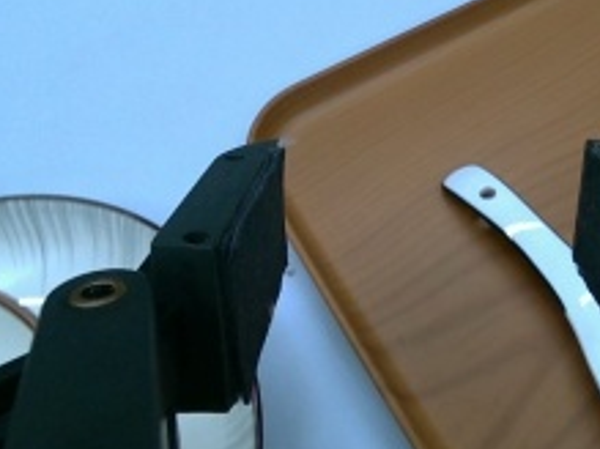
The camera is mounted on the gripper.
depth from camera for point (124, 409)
roughly 5.9 cm

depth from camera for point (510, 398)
roughly 18.0 cm

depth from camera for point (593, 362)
roughly 16.8 cm

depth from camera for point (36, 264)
roughly 21.9 cm

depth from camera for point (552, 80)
roughly 24.0 cm

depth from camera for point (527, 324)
roughly 19.0 cm

